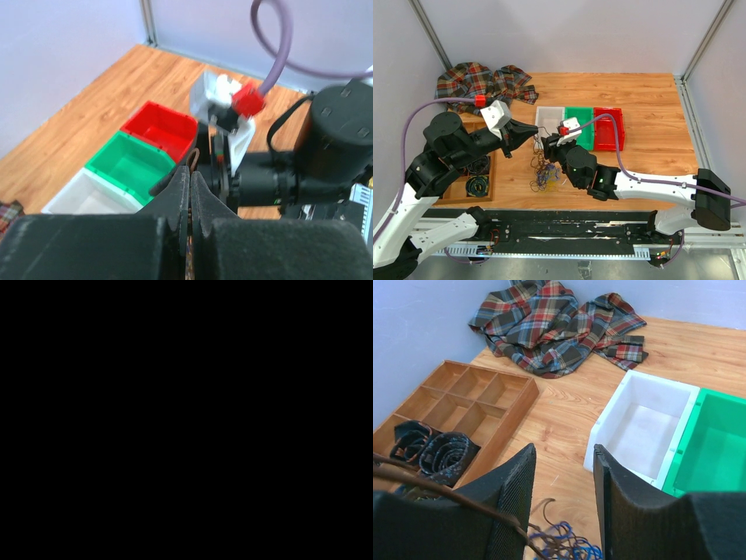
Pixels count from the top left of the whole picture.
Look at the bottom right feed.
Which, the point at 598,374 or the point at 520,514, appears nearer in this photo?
the point at 520,514

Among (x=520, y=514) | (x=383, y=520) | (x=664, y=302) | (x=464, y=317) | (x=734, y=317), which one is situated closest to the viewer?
(x=383, y=520)

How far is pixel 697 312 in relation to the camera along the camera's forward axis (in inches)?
22.18

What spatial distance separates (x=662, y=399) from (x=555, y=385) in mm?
233

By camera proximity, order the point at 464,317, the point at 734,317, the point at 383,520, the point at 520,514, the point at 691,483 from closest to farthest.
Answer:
1. the point at 383,520
2. the point at 520,514
3. the point at 691,483
4. the point at 734,317
5. the point at 464,317

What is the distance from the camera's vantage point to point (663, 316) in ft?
2.031

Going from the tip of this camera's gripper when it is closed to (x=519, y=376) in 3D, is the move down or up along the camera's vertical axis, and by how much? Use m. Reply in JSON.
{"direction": "up", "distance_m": 0.111}

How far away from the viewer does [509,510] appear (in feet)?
0.286

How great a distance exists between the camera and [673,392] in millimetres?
398

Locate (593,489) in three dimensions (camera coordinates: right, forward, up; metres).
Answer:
(0.055, 0.399, -0.111)

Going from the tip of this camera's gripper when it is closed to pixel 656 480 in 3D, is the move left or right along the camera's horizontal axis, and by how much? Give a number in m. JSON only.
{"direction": "right", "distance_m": 0.129}

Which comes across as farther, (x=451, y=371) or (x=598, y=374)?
(x=451, y=371)

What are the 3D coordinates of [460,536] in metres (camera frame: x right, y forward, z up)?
(-0.022, 0.056, -0.026)

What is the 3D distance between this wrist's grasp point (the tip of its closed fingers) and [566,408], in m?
0.367

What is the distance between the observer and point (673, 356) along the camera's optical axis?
535mm

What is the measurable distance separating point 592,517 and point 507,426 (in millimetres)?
225

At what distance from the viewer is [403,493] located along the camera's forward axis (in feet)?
1.367

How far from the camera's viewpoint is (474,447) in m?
0.430

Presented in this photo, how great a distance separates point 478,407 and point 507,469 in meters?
0.442

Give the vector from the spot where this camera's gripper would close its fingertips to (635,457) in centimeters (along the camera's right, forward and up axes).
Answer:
(12.3, 26.3, -4.5)

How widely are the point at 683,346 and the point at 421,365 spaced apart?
24.34 inches

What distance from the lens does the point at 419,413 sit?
57.8cm

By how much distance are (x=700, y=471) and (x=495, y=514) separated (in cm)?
38.9

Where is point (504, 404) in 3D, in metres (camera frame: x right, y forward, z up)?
(-0.117, 0.554, 0.035)

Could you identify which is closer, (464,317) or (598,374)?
(598,374)

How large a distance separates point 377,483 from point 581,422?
1.248ft

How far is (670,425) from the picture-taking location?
17.02 inches
